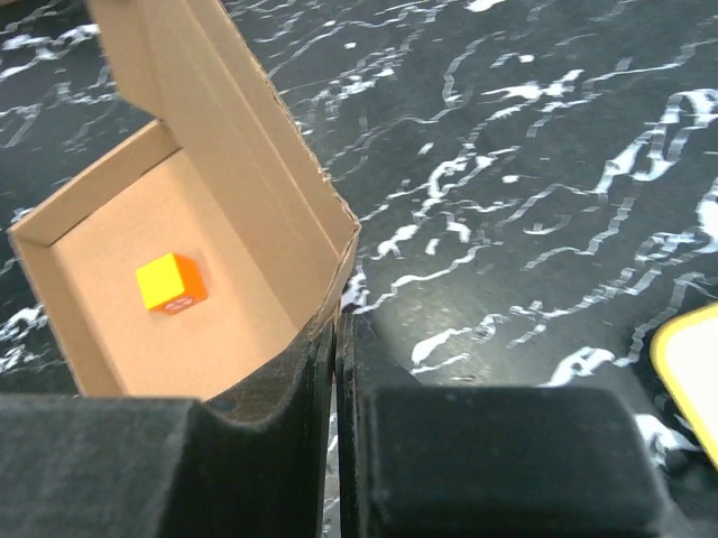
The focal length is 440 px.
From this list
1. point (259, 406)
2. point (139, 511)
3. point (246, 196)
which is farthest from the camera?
point (246, 196)

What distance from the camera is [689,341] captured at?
21.7 cm

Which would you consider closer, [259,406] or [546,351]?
[259,406]

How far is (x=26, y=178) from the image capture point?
344mm

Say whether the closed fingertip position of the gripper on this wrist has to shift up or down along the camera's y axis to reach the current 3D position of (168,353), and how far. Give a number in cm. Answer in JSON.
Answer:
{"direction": "down", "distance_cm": 3.7}

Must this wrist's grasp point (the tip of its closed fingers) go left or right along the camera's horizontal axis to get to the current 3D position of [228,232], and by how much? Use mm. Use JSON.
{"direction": "left", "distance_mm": 82}

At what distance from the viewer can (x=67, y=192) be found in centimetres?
29.8

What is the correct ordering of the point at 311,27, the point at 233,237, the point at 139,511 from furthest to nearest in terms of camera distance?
1. the point at 311,27
2. the point at 233,237
3. the point at 139,511

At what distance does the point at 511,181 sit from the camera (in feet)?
0.94

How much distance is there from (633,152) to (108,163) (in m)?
0.35

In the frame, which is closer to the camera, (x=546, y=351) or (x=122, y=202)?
(x=546, y=351)

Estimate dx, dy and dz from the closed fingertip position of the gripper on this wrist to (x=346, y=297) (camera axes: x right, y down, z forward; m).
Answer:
(-0.001, -0.001, 0.137)

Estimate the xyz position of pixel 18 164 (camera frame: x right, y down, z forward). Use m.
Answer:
(-0.272, -0.087, 0.348)

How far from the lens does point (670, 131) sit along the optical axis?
278 mm

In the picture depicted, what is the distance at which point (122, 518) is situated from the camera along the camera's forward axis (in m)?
0.03

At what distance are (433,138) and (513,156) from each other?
54mm

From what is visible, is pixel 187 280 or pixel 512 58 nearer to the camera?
pixel 187 280

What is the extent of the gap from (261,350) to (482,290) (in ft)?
0.47

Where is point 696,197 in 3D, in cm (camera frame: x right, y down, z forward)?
(20.6, -4.6, 26.7)

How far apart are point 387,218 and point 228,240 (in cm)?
10.9

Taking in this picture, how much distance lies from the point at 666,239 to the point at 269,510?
0.945 feet

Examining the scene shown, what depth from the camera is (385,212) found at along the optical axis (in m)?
0.29

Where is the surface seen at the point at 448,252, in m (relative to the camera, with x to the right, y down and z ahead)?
(0.056, -0.013, 0.283)

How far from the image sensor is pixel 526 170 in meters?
0.29

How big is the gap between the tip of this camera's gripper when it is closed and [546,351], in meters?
0.17

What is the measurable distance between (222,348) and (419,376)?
0.13 m

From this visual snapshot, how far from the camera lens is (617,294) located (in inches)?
10.33
